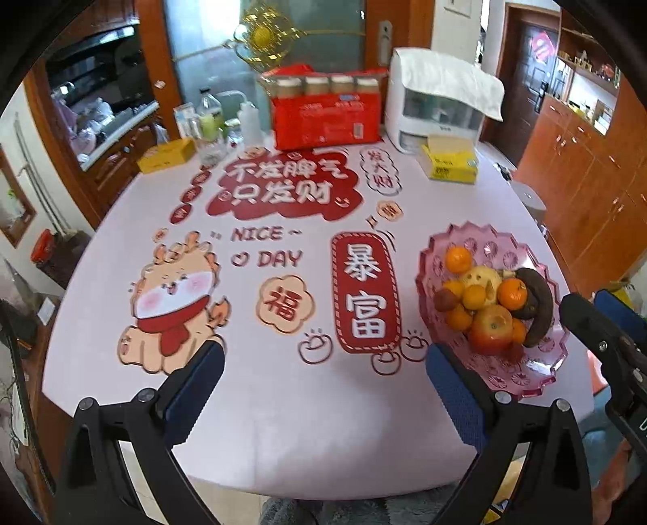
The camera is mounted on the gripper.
From this vantage point, how far off is the table near (283, 387)?
Looking through the camera, the table near (283, 387) is about 27.9 centimeters away.
The red apple near (491, 329) closer than 10 centimeters to the lens?
No.
So how far away from us is the yellow tissue box near (449, 163) in this picture?
From the viewpoint of this photo, the yellow tissue box near (449, 163) is 48.1 centimeters away.
